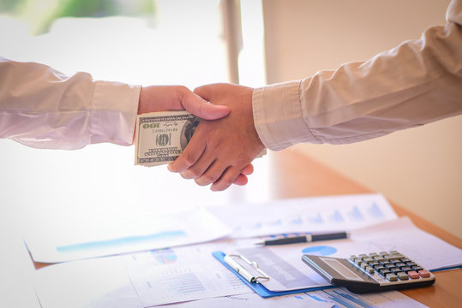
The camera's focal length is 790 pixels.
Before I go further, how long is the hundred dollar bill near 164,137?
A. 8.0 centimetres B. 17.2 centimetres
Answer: B
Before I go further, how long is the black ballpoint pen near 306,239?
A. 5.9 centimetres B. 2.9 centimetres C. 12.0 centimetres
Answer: C
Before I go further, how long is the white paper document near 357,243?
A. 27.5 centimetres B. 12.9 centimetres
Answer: A
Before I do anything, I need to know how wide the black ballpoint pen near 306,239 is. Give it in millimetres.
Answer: 9 millimetres.
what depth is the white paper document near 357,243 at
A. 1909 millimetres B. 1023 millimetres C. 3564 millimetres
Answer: B
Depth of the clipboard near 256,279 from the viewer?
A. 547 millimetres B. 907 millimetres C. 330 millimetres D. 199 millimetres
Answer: B
